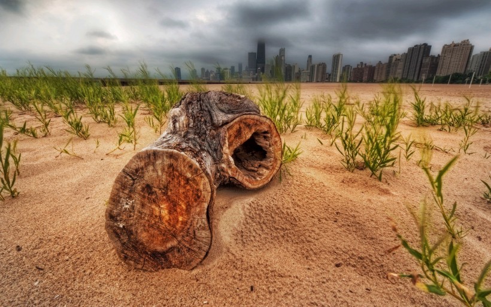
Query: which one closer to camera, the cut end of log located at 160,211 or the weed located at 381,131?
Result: cut end of log
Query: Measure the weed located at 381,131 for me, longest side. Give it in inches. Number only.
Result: 16.1
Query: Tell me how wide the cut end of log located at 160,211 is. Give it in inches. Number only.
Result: 11.1
